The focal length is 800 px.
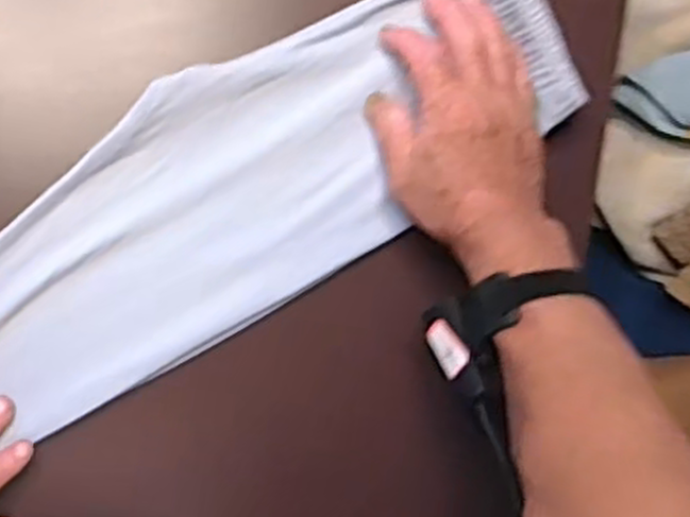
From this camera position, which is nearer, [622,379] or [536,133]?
[622,379]

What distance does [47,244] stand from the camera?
21.05 inches

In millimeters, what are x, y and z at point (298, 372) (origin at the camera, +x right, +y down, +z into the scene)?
(-45, 104, 734)

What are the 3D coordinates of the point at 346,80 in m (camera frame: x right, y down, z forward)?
(-0.005, -0.121, 0.588)

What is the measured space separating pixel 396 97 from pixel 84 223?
230 mm

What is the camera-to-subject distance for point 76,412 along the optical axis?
54.6cm

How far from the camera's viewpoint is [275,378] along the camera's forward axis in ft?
2.410

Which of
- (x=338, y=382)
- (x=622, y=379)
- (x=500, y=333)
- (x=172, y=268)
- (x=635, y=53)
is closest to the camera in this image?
(x=622, y=379)

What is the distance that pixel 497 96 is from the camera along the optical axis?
1.859 ft

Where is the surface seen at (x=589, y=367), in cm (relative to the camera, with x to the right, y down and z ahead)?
(12.4, 6.0, 46.3)

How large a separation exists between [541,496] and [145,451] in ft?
1.310

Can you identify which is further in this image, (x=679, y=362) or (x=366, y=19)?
(x=679, y=362)

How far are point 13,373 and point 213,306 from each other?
0.153 m

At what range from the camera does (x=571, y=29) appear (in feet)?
2.224

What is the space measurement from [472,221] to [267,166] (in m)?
0.145

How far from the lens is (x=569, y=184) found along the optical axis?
0.638m

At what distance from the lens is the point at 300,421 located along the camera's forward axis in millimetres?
736

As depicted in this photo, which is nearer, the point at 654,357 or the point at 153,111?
the point at 153,111

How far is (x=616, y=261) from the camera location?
97.1cm

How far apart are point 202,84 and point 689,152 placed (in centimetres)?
51.8

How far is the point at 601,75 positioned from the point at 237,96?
0.881 feet

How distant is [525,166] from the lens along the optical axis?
0.573 m

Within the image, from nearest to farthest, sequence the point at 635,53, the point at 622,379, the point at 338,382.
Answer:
the point at 622,379 → the point at 338,382 → the point at 635,53
